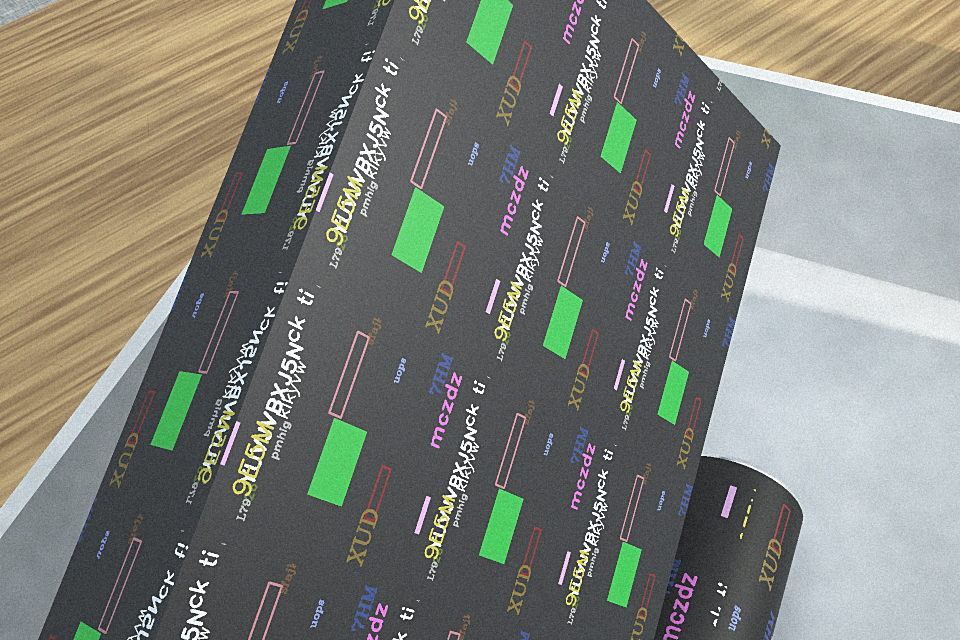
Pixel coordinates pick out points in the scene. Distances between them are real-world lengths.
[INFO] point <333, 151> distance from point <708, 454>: 0.25 metres
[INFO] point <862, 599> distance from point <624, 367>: 0.20 metres
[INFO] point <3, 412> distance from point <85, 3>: 0.37 metres
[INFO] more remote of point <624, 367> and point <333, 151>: Point <624, 367>
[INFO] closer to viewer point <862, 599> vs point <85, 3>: Point <862, 599>
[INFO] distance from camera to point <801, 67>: 0.68 metres
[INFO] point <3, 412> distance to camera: 0.55 metres
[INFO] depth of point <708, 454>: 0.44 metres
